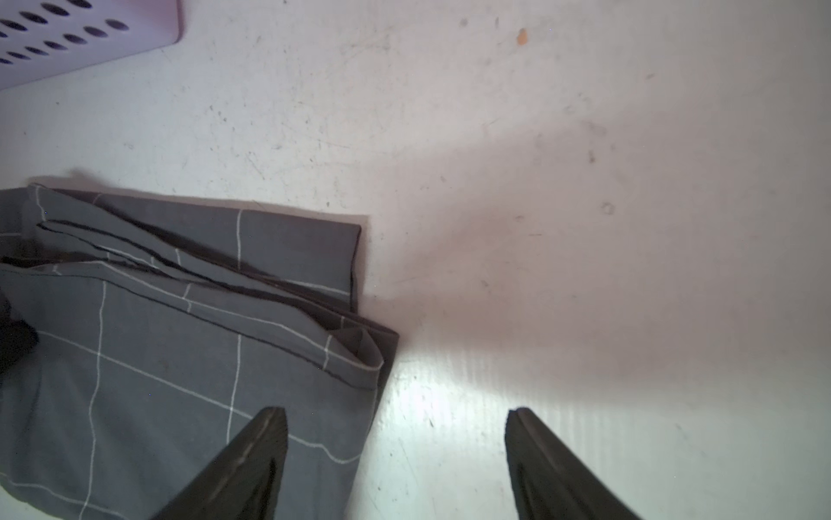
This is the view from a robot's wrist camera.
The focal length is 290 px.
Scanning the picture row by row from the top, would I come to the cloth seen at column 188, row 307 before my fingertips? Yes.
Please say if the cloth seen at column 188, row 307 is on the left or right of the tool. That's left.
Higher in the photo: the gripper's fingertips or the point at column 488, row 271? In the photo, the point at column 488, row 271 appears higher than the gripper's fingertips.
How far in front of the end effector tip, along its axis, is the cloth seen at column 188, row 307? The cloth seen at column 188, row 307 is 68 millimeters ahead.
